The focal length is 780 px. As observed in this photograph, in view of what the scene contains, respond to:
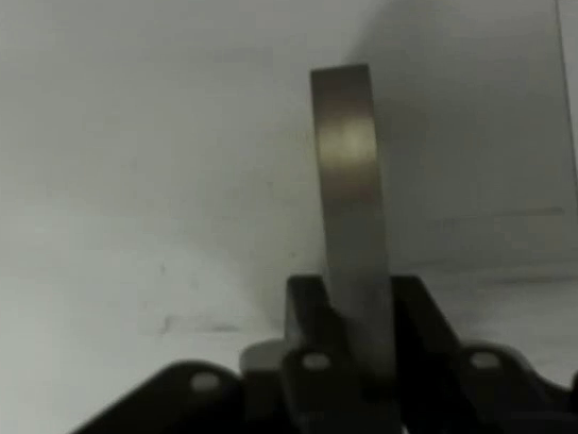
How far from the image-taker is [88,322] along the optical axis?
0.649 feet

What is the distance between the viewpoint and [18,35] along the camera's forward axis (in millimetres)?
203

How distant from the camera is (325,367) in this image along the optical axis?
0.413ft

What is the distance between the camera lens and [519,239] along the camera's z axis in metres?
0.194

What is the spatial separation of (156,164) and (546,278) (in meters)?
0.100

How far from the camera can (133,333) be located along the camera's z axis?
7.75 inches

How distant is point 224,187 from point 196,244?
0.016 metres

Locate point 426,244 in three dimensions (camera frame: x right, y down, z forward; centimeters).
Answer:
(3.3, 0.7, 19.4)

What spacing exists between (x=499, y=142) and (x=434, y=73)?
2.3 centimetres

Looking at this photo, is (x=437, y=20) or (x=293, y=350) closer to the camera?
(x=293, y=350)

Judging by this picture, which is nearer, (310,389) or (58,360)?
(310,389)

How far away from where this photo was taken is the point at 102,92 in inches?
7.92

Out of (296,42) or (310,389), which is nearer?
(310,389)

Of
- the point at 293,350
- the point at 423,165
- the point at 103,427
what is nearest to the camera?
the point at 103,427

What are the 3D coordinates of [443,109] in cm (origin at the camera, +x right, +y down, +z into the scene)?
(3.7, -2.6, 19.7)

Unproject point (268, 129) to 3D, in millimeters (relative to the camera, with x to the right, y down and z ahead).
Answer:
(-6, -22, 198)

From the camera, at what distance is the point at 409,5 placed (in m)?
0.199

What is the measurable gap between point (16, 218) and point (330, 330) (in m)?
0.101

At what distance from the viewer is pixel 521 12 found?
198 millimetres

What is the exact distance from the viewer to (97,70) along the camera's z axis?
20.2 cm

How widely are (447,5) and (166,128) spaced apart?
7.6 cm

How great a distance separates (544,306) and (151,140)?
4.13 inches

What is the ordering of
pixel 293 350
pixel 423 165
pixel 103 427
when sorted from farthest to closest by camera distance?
pixel 423 165
pixel 293 350
pixel 103 427
